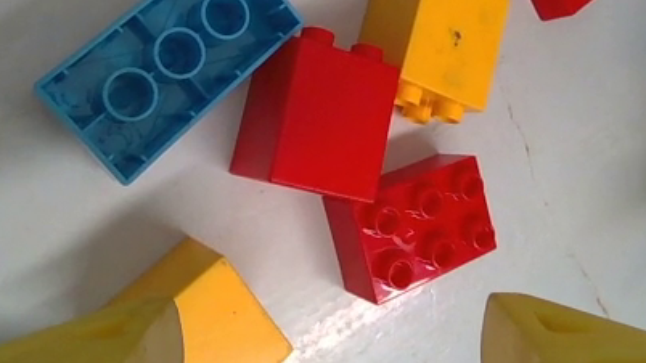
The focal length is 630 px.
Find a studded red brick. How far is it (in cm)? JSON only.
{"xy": [413, 225], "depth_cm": 19.0}
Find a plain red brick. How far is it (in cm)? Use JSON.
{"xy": [312, 118], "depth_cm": 16.4}
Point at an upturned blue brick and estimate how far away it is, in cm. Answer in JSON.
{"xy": [167, 53], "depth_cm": 16.2}
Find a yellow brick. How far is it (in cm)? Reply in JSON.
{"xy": [216, 326], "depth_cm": 14.9}
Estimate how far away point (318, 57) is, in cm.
16.6
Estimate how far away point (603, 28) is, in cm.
26.0
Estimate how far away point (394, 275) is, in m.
0.19
